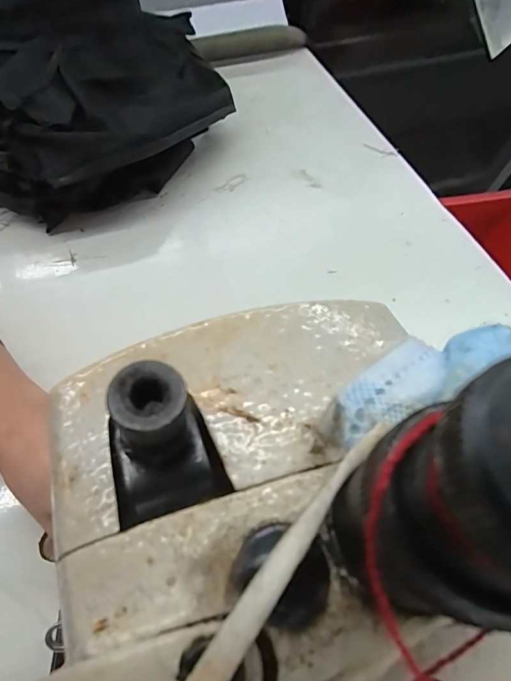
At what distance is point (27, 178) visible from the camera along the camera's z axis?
0.343 metres

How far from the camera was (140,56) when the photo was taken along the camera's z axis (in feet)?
1.303

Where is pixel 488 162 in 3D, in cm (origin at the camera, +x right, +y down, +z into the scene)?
(55.3, -42.5, 119.0)

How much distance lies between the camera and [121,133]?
36.2 centimetres

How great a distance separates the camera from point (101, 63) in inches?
15.13

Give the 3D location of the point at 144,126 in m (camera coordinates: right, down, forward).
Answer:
(-0.105, -0.182, 0.365)

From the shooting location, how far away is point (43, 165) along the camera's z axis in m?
0.339

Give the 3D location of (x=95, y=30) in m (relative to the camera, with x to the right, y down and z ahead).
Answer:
(-0.158, -0.285, 0.393)

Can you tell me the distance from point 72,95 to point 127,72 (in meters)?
0.056

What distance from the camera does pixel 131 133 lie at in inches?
14.22

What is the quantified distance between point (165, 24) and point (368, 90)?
156.8cm

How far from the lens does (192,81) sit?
42.7cm

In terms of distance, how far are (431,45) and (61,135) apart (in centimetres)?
178.9

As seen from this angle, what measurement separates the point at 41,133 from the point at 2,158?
0.040m

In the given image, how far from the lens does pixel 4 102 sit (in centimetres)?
33.3

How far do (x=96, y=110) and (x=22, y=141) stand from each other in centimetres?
7.2

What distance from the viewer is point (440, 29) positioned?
5.494 ft
